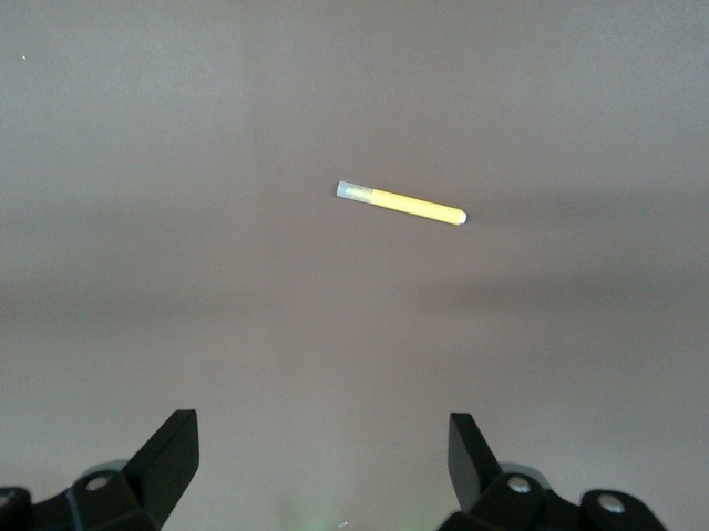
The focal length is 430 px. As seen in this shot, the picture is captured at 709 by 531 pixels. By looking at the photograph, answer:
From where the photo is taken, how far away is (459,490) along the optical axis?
13.5 centimetres

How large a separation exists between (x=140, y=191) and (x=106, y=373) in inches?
9.47

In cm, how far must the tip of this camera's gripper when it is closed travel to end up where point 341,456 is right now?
42.9

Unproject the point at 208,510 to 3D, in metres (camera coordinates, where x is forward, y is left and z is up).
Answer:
(0.596, 0.208, -0.342)

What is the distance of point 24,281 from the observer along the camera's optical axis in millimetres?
493

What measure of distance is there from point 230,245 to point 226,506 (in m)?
0.382

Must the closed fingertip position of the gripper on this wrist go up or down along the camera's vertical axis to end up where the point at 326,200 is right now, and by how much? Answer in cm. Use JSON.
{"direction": "up", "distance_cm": 12.8}

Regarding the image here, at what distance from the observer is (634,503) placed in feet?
0.312

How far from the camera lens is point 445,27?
38.5cm

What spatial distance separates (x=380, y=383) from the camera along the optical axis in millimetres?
511

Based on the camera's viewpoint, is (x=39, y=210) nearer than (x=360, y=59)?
No

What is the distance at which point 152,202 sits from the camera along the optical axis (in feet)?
1.489

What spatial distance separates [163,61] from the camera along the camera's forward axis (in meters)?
0.407

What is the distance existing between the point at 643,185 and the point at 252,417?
1.672 feet

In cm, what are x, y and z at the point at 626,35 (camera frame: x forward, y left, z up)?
(37.9, -24.0, 20.7)

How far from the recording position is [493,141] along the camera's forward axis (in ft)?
1.359

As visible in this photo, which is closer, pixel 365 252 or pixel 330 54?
pixel 330 54

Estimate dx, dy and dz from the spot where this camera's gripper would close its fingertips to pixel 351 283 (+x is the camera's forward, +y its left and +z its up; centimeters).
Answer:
(30.7, -0.5, 4.2)

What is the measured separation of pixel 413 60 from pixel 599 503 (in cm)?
38.7

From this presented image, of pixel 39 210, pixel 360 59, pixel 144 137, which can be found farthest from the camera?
pixel 39 210

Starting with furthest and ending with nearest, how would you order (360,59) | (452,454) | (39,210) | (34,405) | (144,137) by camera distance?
1. (34,405)
2. (39,210)
3. (144,137)
4. (360,59)
5. (452,454)

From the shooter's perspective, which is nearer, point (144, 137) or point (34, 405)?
point (144, 137)

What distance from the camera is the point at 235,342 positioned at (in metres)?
0.504

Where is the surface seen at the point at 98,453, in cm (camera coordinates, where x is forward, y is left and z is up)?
(57.3, 35.0, -25.1)

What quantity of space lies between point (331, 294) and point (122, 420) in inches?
13.11

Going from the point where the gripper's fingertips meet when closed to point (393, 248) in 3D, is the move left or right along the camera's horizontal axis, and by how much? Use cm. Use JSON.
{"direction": "right", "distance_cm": 5.0}

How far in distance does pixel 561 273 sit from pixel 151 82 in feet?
1.508
